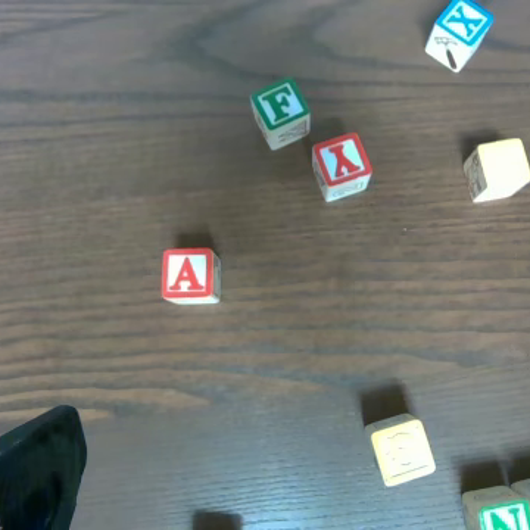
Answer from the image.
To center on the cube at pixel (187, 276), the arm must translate left.
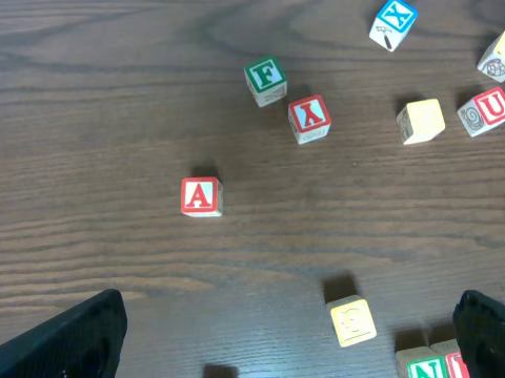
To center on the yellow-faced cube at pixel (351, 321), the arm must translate right.
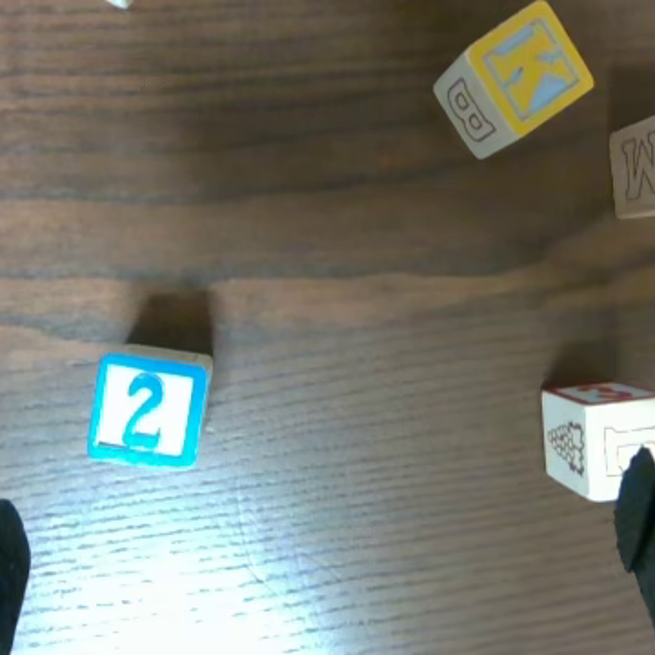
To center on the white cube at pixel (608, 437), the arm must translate right.
